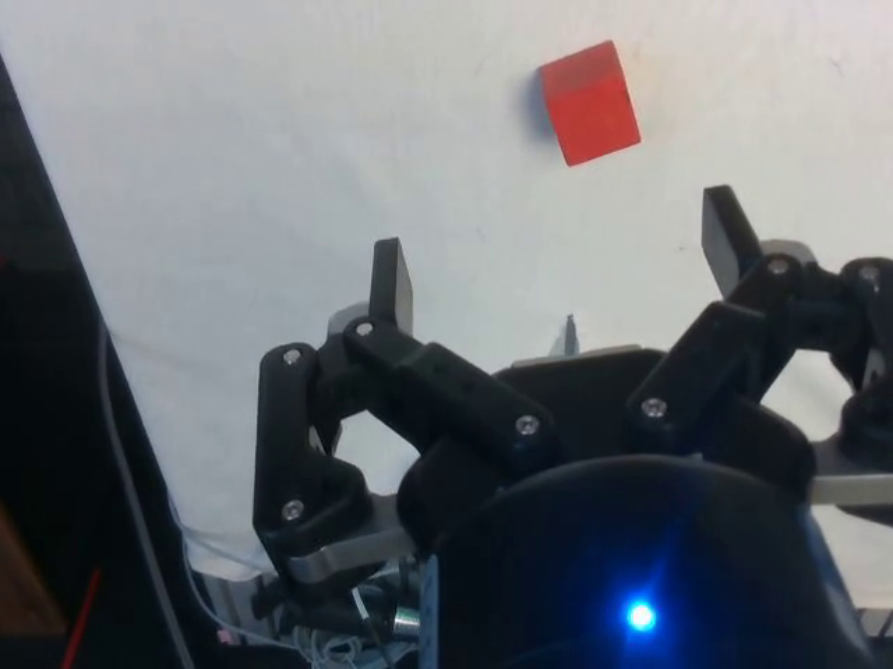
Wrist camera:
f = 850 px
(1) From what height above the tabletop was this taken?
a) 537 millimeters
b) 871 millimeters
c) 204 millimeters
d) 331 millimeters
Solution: a) 537 millimeters
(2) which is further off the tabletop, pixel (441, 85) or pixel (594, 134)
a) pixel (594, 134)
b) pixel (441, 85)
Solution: a) pixel (594, 134)
